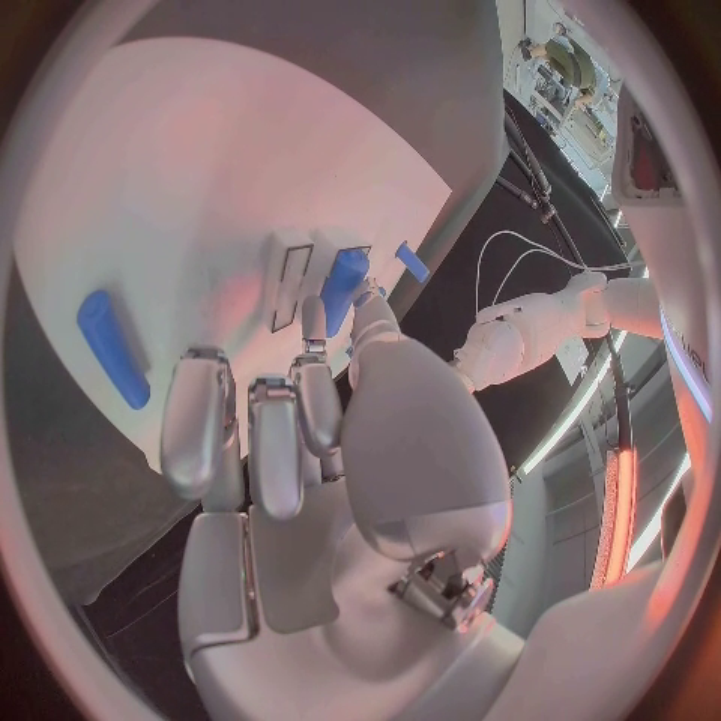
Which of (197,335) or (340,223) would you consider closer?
(197,335)

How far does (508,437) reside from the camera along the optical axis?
904mm

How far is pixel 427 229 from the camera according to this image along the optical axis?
27.6cm

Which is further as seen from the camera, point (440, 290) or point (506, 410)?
point (506, 410)

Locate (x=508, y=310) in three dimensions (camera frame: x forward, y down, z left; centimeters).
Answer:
(30.7, -7.2, -28.4)

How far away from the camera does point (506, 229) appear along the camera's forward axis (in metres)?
0.52

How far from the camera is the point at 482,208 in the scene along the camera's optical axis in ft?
1.74

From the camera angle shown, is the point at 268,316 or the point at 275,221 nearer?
the point at 275,221

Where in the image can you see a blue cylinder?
[113,346]

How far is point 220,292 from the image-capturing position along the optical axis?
89 mm

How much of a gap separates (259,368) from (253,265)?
0.303 feet

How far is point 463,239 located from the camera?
60.2cm

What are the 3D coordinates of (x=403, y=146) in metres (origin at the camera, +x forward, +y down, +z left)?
(0.114, -0.124, -0.036)

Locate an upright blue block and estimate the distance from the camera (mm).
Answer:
(341,290), 132 mm

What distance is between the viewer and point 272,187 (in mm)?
75

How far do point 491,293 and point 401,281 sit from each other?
459 millimetres

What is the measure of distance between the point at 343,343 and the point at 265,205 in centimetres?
25.0

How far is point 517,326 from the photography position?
28.4 cm

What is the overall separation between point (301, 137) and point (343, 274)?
0.227ft
